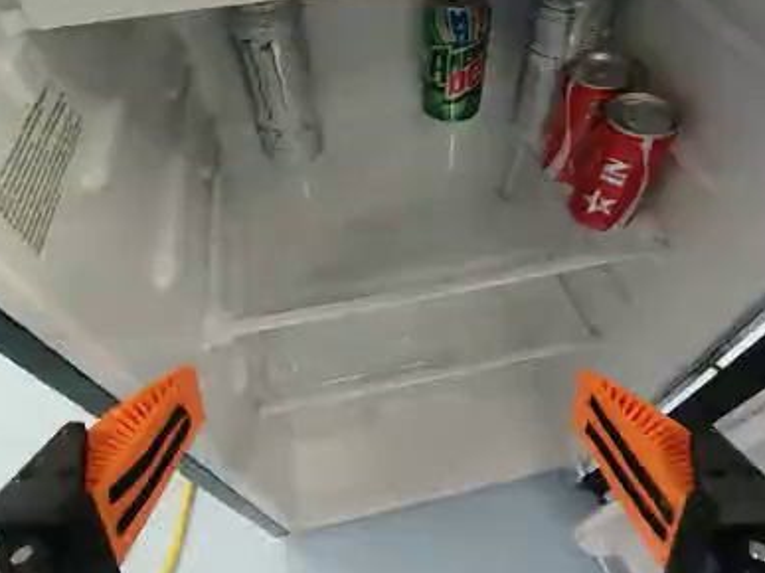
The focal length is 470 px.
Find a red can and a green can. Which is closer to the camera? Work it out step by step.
Red can: pixel (582, 113), depth ≈ 39.4 cm
Green can: pixel (455, 50), depth ≈ 44.9 cm
Depths: 39.4 < 44.9
Closer: red can
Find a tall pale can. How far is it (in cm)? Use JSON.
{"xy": [562, 32], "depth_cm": 39.7}
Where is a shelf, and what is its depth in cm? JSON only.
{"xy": [350, 214], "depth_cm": 62.2}
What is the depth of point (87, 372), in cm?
22.6
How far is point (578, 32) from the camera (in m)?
0.396
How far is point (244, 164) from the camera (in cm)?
54.6
